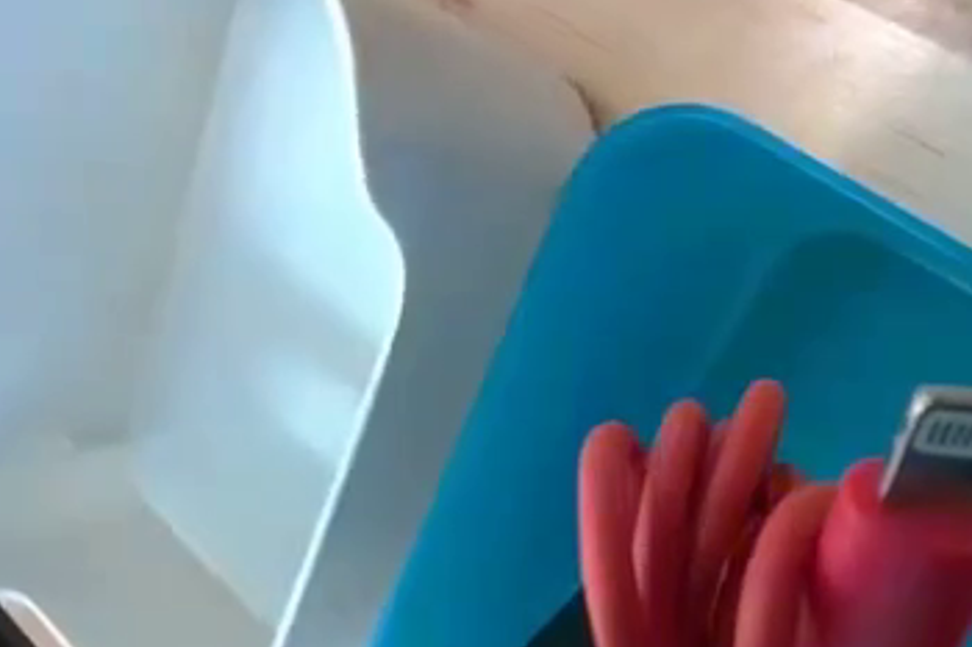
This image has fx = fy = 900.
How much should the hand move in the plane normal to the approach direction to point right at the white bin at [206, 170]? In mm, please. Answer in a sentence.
To center the white bin at [206, 170] on the tool axis, the gripper moves 133 mm left and 41 mm up.
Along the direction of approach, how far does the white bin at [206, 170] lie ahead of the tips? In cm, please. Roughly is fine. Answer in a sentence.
Along the tool axis, the white bin at [206, 170] sits beyond the tool tip by 18 cm.
